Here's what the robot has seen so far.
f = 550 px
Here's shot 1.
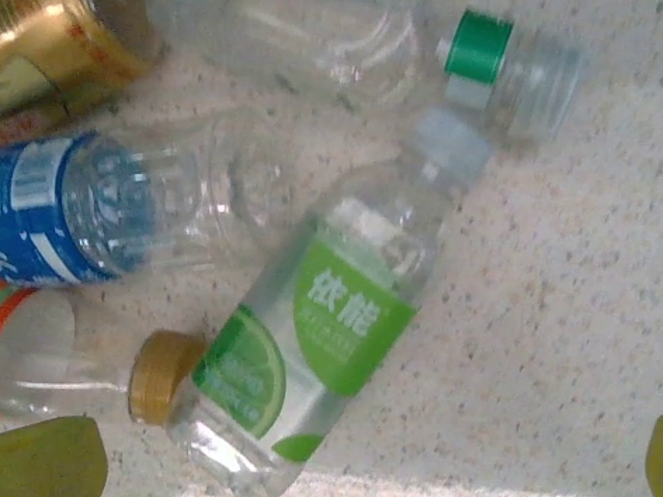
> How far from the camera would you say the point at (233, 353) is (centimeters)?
About 20.2 centimeters.
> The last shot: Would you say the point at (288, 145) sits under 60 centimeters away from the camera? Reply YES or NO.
YES.
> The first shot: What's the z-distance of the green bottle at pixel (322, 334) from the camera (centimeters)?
About 19.4 centimeters.
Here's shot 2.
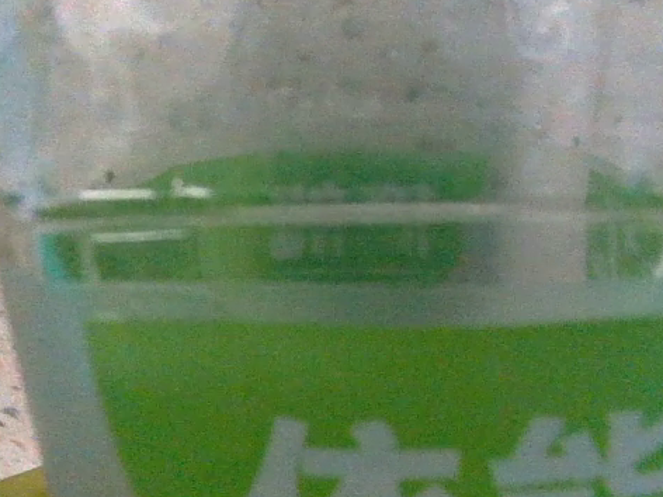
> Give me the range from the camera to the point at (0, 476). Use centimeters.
About 10.8 centimeters.
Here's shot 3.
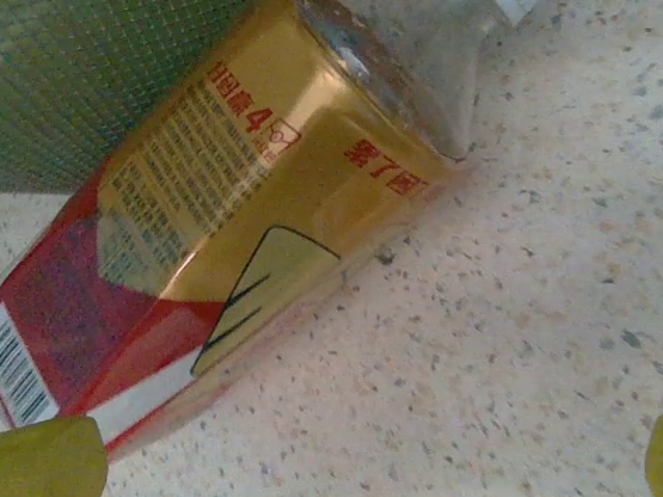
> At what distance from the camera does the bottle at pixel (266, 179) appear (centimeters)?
About 11.4 centimeters.
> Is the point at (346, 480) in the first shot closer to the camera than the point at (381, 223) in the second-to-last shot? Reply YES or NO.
NO.
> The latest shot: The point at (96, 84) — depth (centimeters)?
About 13.5 centimeters.
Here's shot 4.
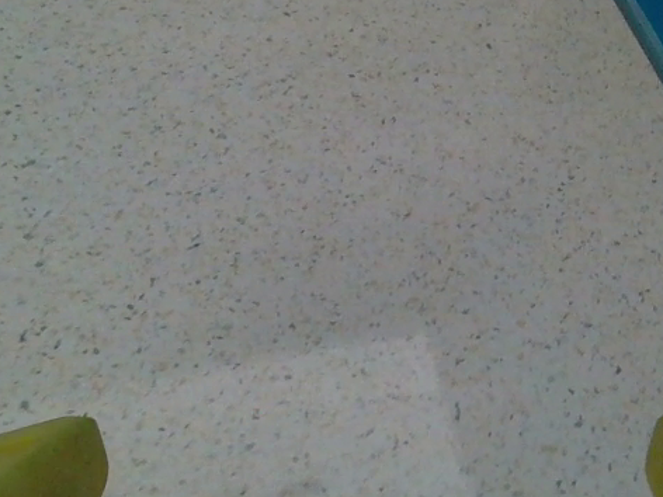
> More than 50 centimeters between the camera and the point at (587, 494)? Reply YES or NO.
NO.
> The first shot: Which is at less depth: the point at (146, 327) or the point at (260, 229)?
The point at (260, 229).
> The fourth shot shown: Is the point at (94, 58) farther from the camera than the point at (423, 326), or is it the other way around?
The point at (94, 58).
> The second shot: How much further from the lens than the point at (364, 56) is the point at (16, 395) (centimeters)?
About 2.0 centimeters.
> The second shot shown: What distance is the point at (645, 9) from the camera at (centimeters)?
About 7.8 centimeters.
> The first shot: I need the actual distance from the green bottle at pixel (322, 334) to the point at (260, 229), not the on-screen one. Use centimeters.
About 5.6 centimeters.
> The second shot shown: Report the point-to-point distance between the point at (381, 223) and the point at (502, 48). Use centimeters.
About 3.3 centimeters.
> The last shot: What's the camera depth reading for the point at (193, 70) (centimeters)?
About 33.5 centimeters.
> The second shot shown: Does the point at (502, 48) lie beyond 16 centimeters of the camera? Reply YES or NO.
NO.
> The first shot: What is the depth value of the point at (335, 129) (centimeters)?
About 25.1 centimeters.
